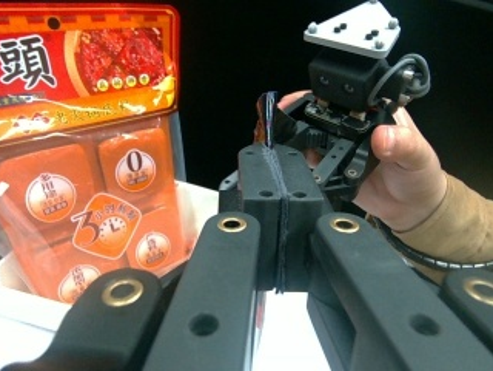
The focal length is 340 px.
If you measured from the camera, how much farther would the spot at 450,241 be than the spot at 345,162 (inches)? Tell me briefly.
It's 3.3 inches deeper.

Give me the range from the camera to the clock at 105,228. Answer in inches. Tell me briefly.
Close to 11.1 inches.

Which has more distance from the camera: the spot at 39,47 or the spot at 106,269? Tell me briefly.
The spot at 106,269 is further.

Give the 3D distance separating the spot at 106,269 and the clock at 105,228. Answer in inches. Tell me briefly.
Best guess: 1.5 inches.

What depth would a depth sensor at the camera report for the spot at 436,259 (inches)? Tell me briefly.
12.1 inches from the camera.

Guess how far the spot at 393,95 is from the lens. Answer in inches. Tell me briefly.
The spot at 393,95 sits about 9.1 inches away.

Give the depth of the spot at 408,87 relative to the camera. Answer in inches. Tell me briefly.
Around 9.1 inches.

